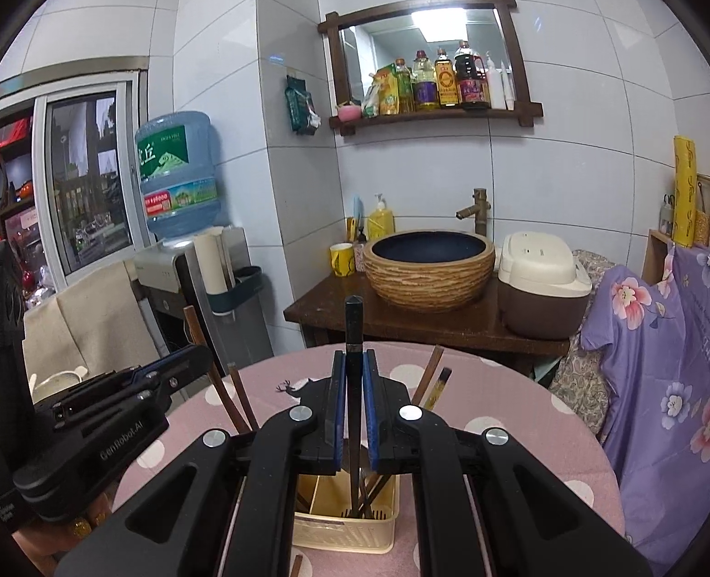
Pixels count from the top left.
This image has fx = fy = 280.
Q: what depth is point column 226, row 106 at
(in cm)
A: 68.4 centimeters or so.
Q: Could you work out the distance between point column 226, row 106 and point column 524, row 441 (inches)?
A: 43.4 inches or so.
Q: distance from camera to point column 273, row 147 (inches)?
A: I'd say 28.2 inches.
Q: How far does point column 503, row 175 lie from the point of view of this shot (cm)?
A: 80.8 centimeters, roughly.
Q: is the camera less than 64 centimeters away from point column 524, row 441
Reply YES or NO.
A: YES
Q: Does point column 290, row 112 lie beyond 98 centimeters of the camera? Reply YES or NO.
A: NO
